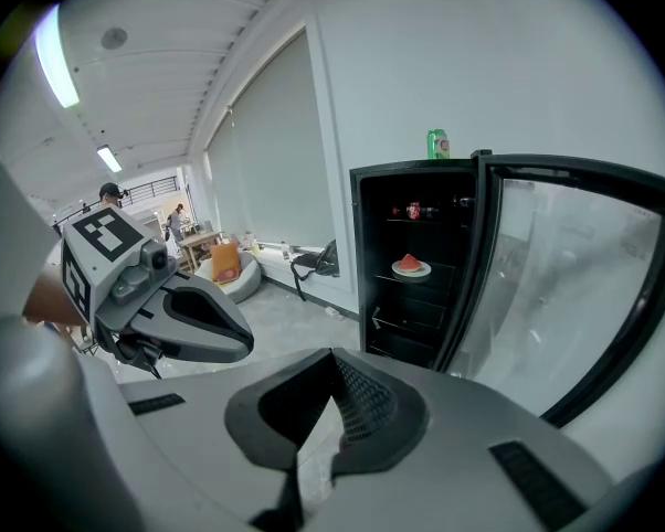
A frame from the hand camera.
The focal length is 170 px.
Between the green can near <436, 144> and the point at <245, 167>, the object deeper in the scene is the point at <245, 167>.
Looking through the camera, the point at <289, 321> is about 142 centimetres away.
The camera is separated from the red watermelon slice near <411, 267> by 61 centimetres.
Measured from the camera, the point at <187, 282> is 14 centimetres away.
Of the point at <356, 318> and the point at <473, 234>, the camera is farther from the point at <356, 318>.
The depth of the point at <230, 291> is 166 centimetres.
